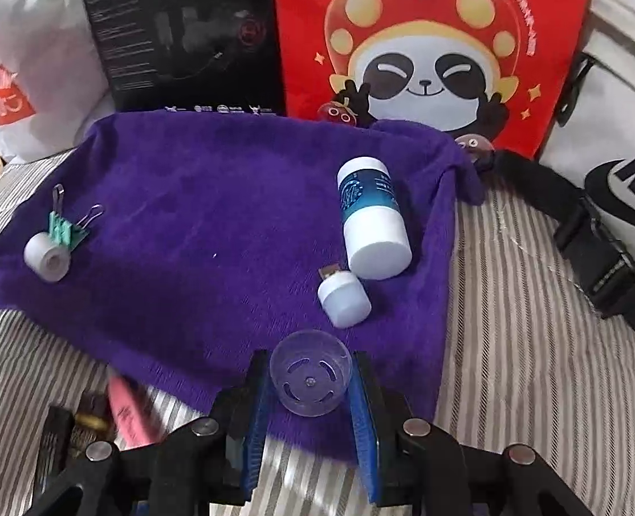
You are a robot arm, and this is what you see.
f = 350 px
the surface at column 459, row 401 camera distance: 162 millimeters
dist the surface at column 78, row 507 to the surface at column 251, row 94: 327 millimeters
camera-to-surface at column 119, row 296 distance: 204 millimeters
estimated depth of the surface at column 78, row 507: 45 millimeters
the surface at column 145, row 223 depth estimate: 244 millimeters
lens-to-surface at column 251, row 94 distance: 300 millimeters
